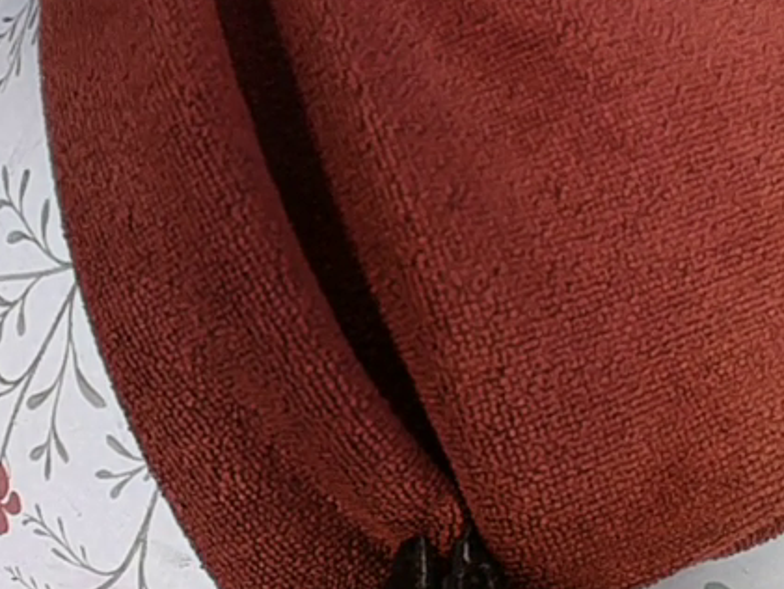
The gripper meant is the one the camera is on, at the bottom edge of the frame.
Looking at the wrist camera feed, what's the up/down separation between the red-brown towel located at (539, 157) and the gripper's pointing line? -> 2.3 inches up.
What side-to-side motion aligns the claw with the red-brown towel? -> For the red-brown towel: 0.6 inches right.
How far past the fingertips, in the pointing direction, is the red-brown towel? -> Close to 1.0 inches.
